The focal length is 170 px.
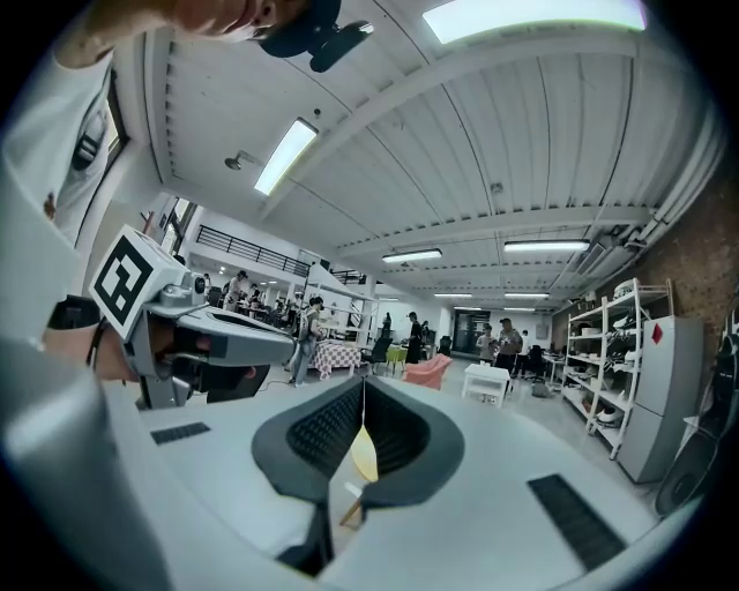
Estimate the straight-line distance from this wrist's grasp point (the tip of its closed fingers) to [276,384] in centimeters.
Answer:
300.4

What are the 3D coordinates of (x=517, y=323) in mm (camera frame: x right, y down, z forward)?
(4477, 937, 4201)

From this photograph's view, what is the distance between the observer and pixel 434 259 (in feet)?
12.622

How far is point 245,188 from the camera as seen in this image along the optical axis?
218.2cm

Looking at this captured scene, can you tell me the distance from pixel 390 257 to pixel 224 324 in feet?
10.895

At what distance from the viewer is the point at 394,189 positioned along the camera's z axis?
199.5 centimetres

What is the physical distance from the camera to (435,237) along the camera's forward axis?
2528 mm

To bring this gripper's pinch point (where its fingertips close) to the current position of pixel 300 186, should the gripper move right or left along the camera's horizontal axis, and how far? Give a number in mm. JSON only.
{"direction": "left", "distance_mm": 916}

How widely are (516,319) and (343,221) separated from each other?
17.932ft

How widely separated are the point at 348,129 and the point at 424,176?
97.7 cm

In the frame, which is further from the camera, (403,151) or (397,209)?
(397,209)

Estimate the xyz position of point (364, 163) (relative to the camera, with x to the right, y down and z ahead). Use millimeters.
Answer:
(-29, -1406, 1652)

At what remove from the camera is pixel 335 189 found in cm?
215.5

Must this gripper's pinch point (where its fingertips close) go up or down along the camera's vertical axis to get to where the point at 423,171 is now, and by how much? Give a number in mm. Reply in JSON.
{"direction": "up", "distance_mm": 1361}

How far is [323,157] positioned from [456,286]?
16.126 ft

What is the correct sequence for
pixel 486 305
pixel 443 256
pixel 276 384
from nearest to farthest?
pixel 276 384 → pixel 443 256 → pixel 486 305

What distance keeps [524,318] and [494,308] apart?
95.9 centimetres

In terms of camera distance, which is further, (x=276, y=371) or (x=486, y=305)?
(x=486, y=305)

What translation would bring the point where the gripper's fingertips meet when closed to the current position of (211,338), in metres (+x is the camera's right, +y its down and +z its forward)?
(-0.114, -0.017, 0.001)

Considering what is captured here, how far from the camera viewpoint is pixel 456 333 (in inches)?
215.01

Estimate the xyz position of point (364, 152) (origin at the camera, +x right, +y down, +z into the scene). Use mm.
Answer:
(-28, -1430, 1513)

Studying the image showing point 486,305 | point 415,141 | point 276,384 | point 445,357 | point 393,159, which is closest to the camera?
point 415,141

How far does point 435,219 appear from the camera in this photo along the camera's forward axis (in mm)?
2431

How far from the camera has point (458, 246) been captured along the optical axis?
304.3cm

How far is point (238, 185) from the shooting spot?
2092mm

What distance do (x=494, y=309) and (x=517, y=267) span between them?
82.81 inches

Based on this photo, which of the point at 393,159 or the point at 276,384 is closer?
the point at 393,159
